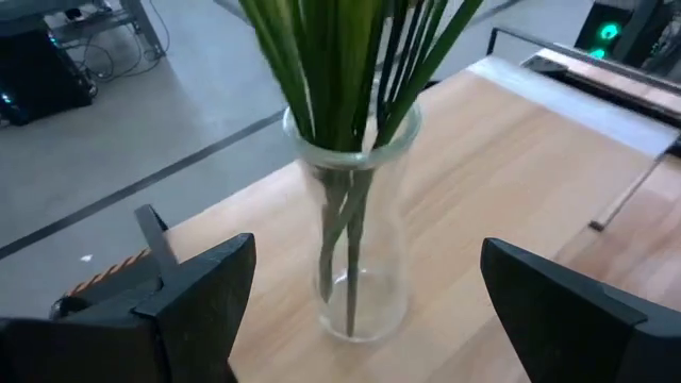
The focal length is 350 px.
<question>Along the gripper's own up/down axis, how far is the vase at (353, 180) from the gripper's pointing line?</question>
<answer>0.010 metres up.</answer>
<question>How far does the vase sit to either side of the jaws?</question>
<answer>0.006 metres left.</answer>
